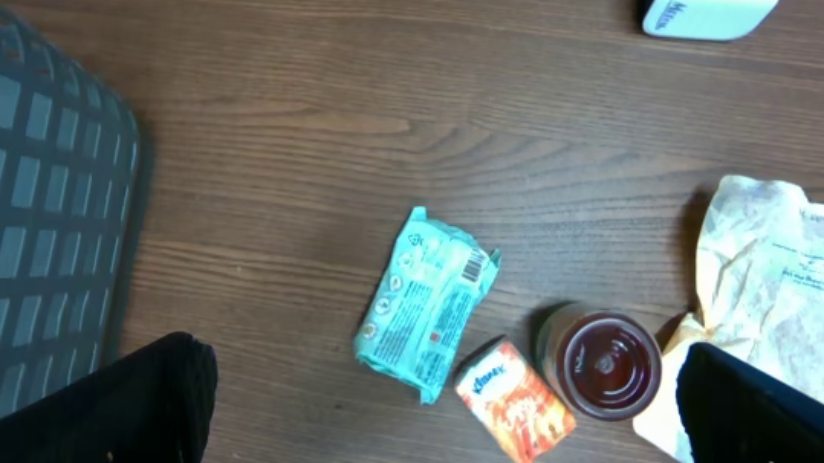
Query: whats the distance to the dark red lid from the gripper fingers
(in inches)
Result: about 9.2 inches
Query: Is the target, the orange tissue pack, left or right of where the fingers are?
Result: right
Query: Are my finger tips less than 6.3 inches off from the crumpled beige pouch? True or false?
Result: false
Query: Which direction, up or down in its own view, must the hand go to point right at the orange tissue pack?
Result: down
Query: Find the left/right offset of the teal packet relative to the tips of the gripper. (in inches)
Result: left 0.5 inches
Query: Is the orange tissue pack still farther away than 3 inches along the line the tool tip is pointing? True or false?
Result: true
